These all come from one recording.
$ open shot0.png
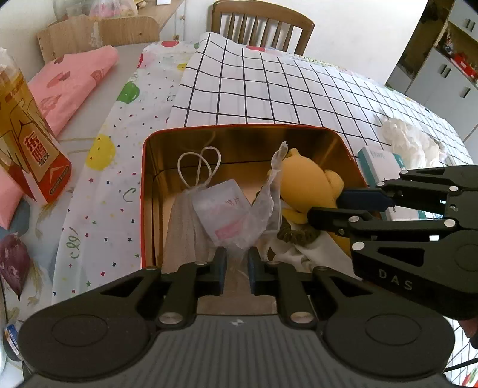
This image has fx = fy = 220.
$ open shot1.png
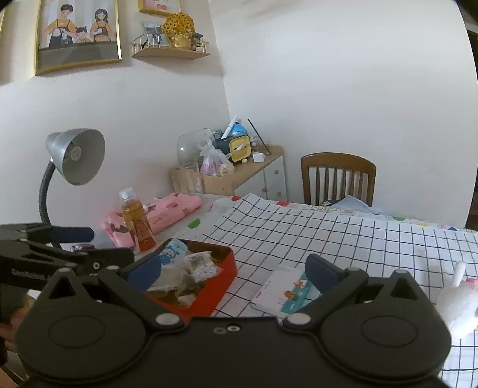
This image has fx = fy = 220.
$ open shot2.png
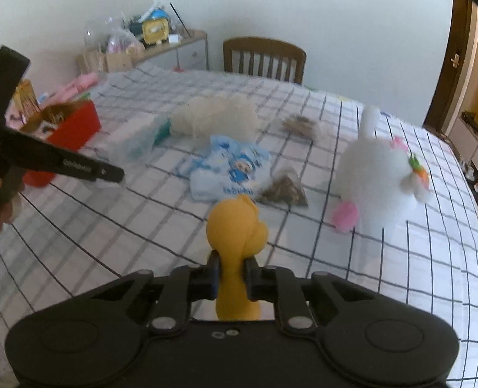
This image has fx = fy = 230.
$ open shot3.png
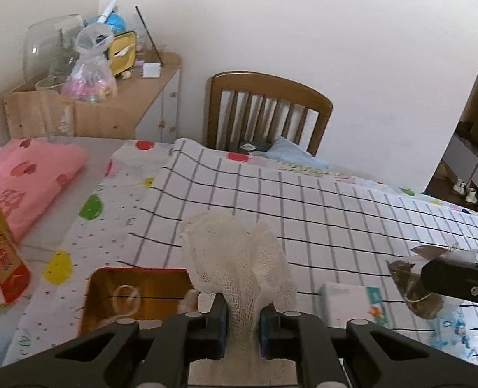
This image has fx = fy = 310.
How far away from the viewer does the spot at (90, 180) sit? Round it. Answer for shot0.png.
Looks like 20 centimeters.

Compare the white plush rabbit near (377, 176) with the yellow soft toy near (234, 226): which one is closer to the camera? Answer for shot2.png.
The yellow soft toy is nearer the lens.

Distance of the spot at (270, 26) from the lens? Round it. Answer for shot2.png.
I'd say 94 centimeters.

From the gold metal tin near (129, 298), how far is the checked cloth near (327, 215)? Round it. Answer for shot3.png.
That's roughly 34 centimeters.

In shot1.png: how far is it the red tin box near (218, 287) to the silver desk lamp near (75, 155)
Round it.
I get 44 centimeters.

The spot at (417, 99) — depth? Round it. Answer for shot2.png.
It's 89 centimeters away.

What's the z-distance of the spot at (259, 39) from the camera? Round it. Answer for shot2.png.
I'd say 95 centimeters.

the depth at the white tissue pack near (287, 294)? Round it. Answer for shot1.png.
It's 37 centimeters away.

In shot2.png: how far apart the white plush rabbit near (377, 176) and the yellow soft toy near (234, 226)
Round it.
It comes to 15 centimeters.

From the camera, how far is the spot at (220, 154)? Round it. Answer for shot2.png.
Depth: 30 centimeters.

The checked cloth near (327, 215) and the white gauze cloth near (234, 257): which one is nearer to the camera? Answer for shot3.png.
It's the white gauze cloth.

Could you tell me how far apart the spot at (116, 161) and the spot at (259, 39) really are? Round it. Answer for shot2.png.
It's about 100 centimeters.

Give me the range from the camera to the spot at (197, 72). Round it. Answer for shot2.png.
59 centimeters from the camera.

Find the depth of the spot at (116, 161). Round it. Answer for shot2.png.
Maybe 29 centimeters.

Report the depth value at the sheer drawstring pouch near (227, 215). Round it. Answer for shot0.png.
The sheer drawstring pouch near (227, 215) sits about 16 centimeters away.

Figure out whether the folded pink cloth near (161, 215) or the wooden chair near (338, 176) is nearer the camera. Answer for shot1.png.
The folded pink cloth, by the look of it.

